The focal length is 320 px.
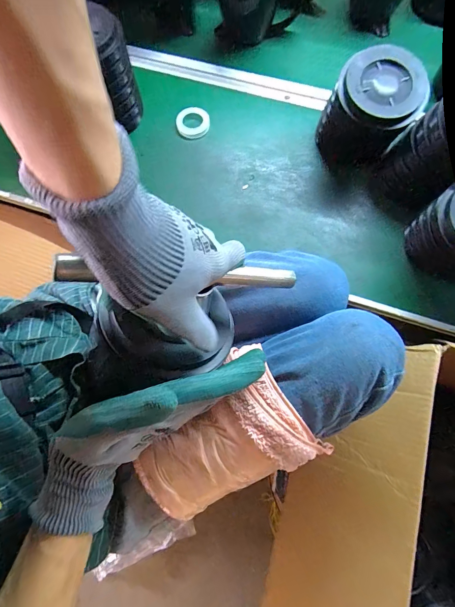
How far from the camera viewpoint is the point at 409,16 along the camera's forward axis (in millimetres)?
622

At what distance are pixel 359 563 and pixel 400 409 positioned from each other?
20.0 centimetres

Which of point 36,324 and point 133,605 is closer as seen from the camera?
point 36,324

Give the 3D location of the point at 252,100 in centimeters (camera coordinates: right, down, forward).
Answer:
(4.7, -38.0, 60.1)

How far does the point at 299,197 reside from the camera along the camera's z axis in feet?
1.75

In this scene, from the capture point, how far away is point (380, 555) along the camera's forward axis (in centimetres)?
39.4

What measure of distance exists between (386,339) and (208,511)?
3.642 feet

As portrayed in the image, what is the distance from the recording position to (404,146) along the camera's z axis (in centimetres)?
49.3

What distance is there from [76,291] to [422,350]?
1.556 ft

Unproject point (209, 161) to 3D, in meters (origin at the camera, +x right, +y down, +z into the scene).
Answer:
(-0.032, -0.244, 0.553)

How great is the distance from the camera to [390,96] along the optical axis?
0.45 m

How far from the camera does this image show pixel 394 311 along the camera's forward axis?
477 mm

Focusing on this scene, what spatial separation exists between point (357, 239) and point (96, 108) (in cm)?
47.3

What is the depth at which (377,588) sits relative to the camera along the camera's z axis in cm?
38.3

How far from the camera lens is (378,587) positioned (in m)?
0.38

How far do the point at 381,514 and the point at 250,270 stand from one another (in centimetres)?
37.3

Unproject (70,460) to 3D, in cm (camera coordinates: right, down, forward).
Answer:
(-11.1, 11.1, 22.6)

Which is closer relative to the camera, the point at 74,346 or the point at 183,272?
the point at 183,272

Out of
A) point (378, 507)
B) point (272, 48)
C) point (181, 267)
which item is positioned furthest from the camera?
point (272, 48)

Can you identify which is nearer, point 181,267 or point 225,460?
point 181,267

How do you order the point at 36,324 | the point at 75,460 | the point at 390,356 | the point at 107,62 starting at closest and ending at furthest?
the point at 75,460, the point at 390,356, the point at 36,324, the point at 107,62

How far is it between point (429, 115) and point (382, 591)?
0.62m

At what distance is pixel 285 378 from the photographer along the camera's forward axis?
315 mm
